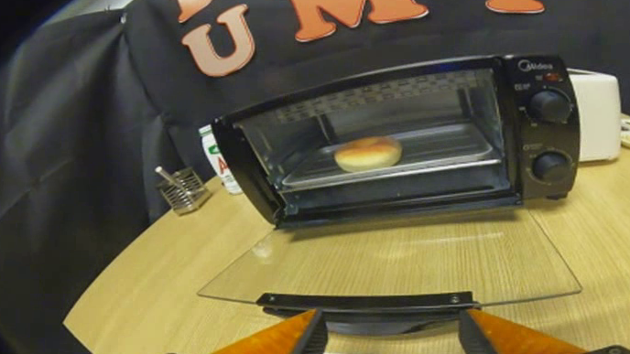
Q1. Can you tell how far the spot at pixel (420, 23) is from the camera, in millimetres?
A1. 646

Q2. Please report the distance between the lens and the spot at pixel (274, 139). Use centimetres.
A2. 40.1

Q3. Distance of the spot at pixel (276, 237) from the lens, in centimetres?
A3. 41.5

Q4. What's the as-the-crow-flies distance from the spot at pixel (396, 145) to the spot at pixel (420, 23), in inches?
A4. 21.3

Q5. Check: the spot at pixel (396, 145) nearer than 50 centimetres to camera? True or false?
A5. true

